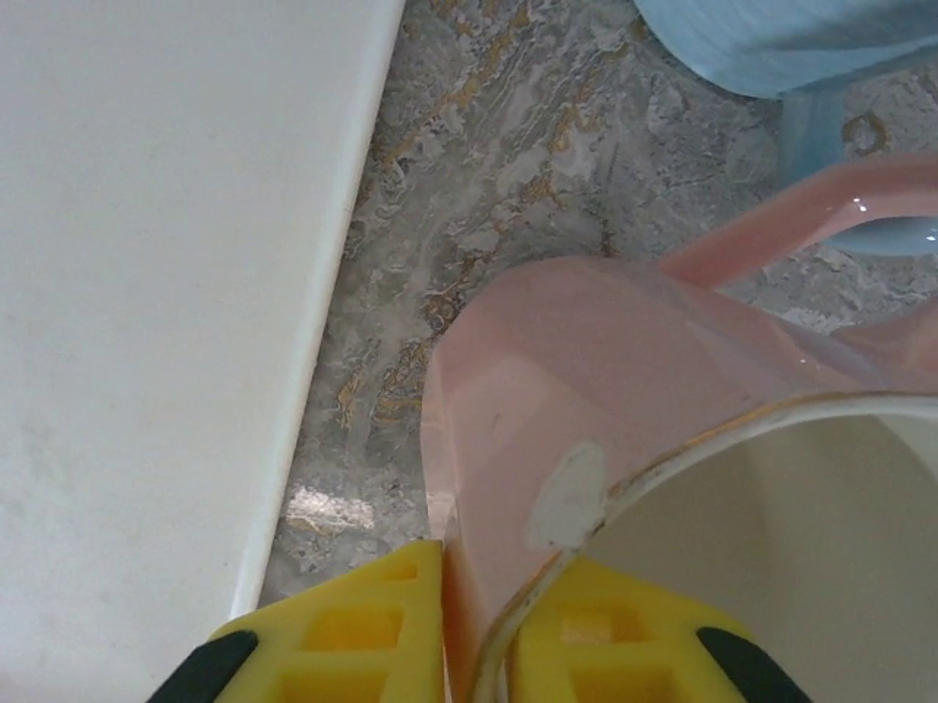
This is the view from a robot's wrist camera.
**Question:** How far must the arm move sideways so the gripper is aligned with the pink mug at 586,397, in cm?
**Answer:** 1.5 centimeters to the right.

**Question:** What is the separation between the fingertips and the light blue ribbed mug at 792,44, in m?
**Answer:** approx 0.126 meters

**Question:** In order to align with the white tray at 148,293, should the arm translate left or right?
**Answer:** Confirmed: left.

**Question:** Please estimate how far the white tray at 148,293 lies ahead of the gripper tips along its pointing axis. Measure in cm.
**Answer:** About 8.3 centimeters, forward only.

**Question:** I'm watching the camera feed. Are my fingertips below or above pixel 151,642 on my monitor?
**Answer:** In the frame, the fingertips are above pixel 151,642.

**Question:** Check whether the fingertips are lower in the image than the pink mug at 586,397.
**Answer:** Yes.

